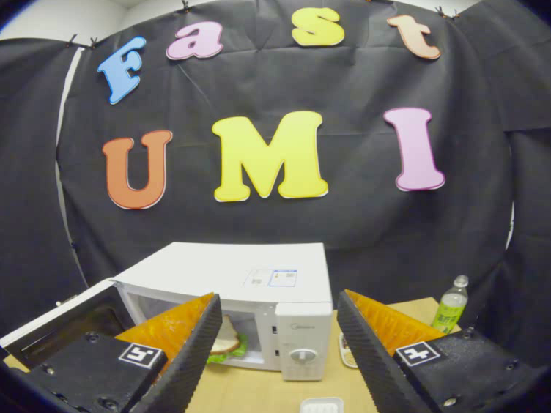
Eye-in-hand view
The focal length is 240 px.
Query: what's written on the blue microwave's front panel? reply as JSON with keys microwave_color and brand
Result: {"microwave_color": "white", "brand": "Midea"}
Query: Between the microwave seen at (245, 302) and the spot at pixel (253, 382), how far is it (centimeters)?
Result: 25.7 cm
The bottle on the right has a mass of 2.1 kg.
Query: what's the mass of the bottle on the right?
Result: 2.1 kg
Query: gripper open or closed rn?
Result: open
Query: Is the spot at pixel (239, 108) nearer the camera than the microwave seen at (245, 302), or is it the reverse?
Result: the microwave seen at (245, 302)
Query: Which is more close to camera, the sandwich seen at (226, 344) or the spot at pixel (404, 101)?
Result: the sandwich seen at (226, 344)
Query: Estimate the real-world distance between the spot at pixel (404, 101) and the spot at pixel (223, 363). Answer in centimeters.
Result: 98.8 cm
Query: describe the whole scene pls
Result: Two gripper fingers with orange pads and black-and-white markers reach toward a light wood-look table holding a white appliance with its door open and food inside. A bottle with a green label stands on the right. Behind it all is a black cloth backdrop with colorful letters spelling "Fast UMI".
